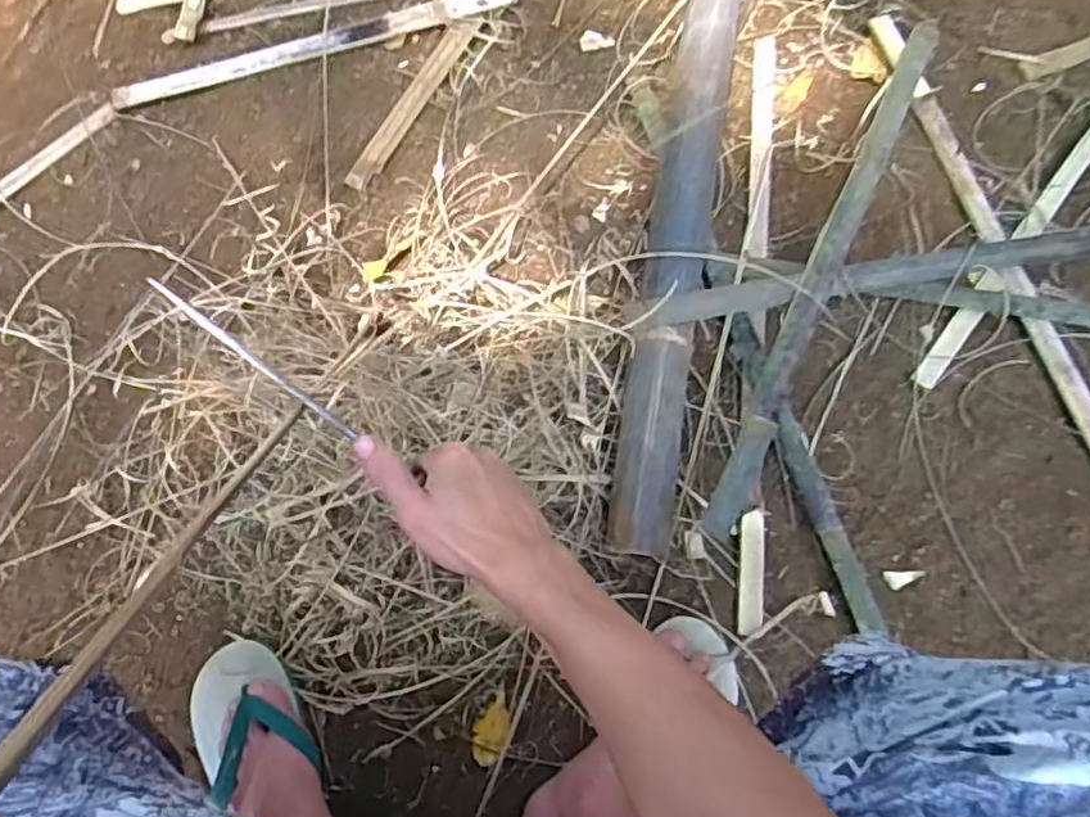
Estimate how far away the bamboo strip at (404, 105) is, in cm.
86.1
